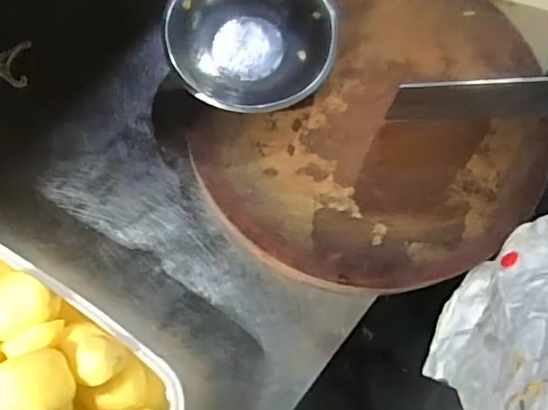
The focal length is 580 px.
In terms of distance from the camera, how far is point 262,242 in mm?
668

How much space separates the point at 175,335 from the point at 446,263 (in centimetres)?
32.3

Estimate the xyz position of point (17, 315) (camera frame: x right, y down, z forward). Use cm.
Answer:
(-25.1, 10.6, 55.3)

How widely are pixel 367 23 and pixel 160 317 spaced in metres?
0.46

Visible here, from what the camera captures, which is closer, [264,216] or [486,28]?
[264,216]

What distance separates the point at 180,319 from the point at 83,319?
0.483 feet

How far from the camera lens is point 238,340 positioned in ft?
2.35

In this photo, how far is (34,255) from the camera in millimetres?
728

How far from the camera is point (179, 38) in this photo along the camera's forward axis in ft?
2.33

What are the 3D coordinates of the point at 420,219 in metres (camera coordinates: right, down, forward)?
(0.163, 0.013, 0.689)

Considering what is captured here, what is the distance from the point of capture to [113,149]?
0.77 metres

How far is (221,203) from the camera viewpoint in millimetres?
675

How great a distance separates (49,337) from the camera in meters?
0.56

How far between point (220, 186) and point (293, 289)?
0.16 m

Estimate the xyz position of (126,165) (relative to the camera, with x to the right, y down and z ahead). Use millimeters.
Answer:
(-202, -54, 763)

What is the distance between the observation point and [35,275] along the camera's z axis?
59.2cm

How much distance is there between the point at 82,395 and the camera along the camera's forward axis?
598mm

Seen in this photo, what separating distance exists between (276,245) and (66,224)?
285 mm
